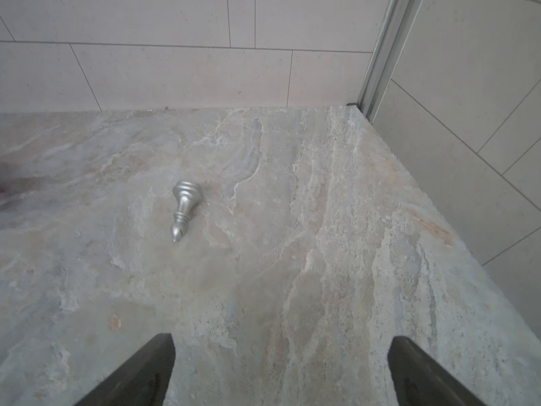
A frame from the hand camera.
Q: Need the closer of the point at <338, 114> and the point at <148, 306> to the camera.
A: The point at <148, 306>.
Q: Could you estimate how far the point at <464, 340> is from the camera?
A: 17.4 centimetres.
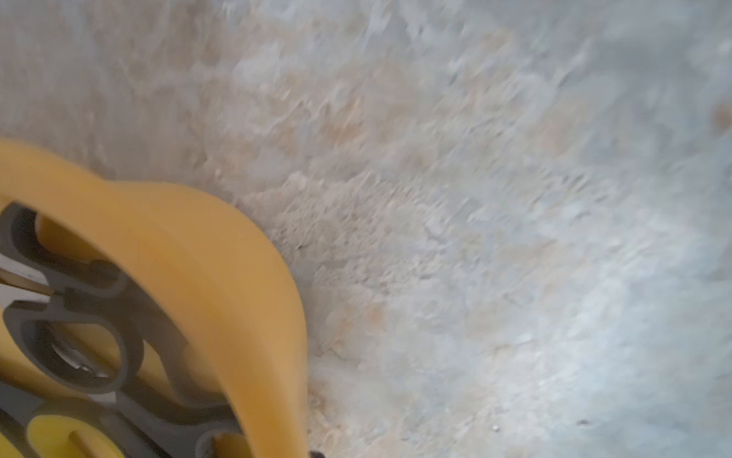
Q: Could you estimate how far the point at <395, 83> is from the camera?
A: 9.9 centimetres.
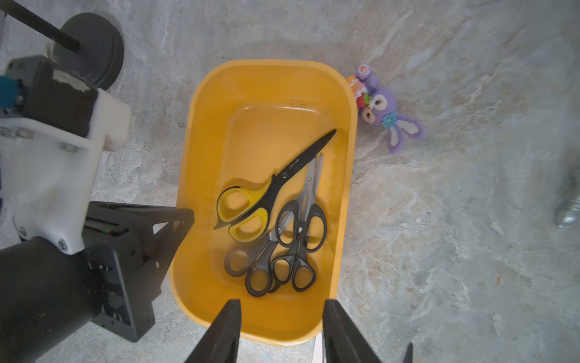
Q: Could you estimate how far the point at <199, 13> is from the camera?
A: 29.4 centimetres.
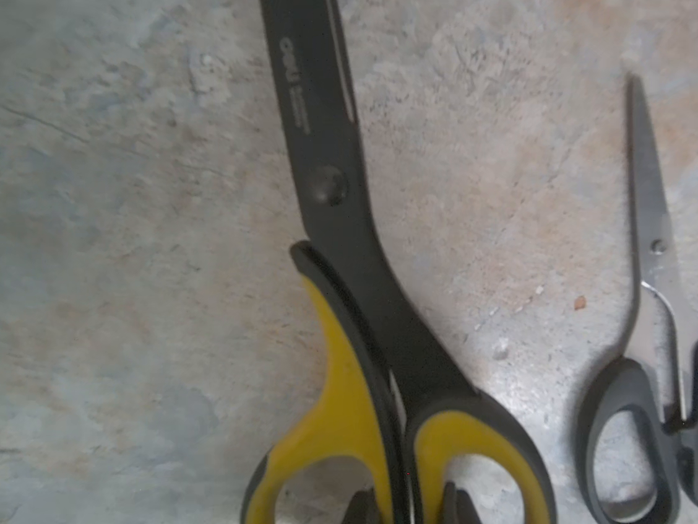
Q: Could you estimate how far the point at <464, 93> is from the camera?
A: 9.0 centimetres.
